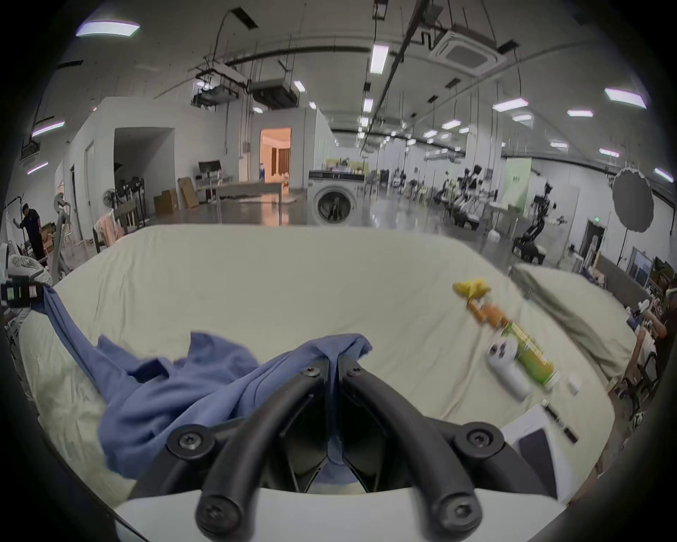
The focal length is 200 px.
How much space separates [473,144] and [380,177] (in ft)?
12.176

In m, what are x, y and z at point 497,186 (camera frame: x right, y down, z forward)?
(5.341, -2.858, 4.944)

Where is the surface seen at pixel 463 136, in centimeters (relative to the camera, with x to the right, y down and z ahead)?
(510.0, -554.0, 594.2)

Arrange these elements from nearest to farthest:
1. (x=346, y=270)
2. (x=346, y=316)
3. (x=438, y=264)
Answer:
(x=346, y=316) < (x=346, y=270) < (x=438, y=264)

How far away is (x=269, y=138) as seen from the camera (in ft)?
19.895

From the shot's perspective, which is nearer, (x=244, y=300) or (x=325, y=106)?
(x=244, y=300)

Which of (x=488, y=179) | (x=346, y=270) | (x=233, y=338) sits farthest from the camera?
(x=488, y=179)

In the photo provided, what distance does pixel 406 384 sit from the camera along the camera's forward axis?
0.884 feet

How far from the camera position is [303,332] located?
1.173 feet

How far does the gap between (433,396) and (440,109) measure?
9.442 m

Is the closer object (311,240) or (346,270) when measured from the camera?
(346,270)

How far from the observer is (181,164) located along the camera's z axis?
384.4cm

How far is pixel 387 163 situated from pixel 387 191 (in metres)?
1.132

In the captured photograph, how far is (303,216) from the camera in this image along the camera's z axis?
12.584 feet

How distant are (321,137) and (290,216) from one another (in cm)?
463.0

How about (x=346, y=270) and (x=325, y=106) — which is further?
(x=325, y=106)

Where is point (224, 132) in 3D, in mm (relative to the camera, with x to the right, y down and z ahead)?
(-3809, -4628, 4882)

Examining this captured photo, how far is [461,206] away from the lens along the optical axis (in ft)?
13.377

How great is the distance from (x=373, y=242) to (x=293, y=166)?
6.630 meters

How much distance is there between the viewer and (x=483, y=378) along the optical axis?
263mm

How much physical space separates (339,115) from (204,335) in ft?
29.545

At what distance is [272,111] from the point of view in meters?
5.194

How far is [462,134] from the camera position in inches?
232.62
